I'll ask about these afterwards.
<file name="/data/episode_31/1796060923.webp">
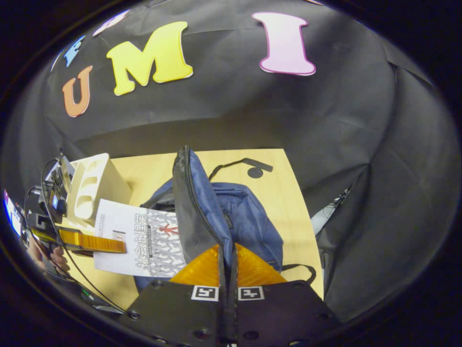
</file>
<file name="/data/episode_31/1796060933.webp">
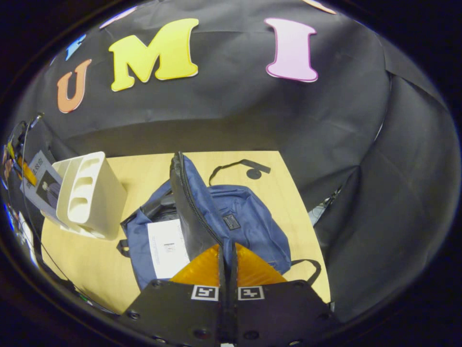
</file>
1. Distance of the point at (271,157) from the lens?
644 mm.
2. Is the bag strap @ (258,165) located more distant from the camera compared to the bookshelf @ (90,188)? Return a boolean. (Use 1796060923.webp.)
True
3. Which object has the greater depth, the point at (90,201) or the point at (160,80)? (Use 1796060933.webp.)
The point at (160,80).
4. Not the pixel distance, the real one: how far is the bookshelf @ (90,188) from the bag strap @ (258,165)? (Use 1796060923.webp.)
599 mm.
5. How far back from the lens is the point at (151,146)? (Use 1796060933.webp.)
616 mm.
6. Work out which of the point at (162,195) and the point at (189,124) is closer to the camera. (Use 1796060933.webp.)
The point at (162,195).
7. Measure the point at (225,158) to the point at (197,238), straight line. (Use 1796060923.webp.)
499 mm.
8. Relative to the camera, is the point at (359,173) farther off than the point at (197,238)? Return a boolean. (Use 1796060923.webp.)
True
